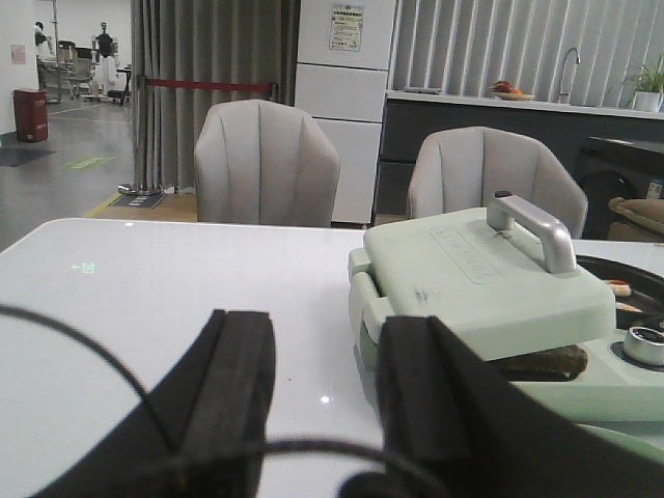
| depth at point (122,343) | 50.9 cm |
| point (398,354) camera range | 9.8 cm |
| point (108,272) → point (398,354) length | 65.0 cm |
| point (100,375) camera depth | 45.7 cm |
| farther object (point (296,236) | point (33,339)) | point (296,236) |
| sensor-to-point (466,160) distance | 143.6 cm |
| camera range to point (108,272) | 67.0 cm |
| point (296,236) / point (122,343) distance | 40.9 cm |
